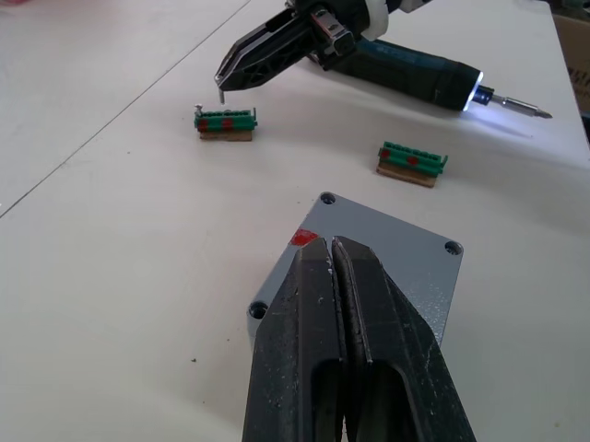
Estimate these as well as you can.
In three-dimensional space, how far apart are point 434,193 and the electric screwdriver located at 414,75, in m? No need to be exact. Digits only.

0.12

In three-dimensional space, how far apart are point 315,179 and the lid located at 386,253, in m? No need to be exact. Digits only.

0.12

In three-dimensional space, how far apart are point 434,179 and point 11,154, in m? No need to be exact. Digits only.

0.32

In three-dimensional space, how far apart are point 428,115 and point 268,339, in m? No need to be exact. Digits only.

0.32

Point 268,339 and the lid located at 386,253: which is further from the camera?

lid located at 386,253

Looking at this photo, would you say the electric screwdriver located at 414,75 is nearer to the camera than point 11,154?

No

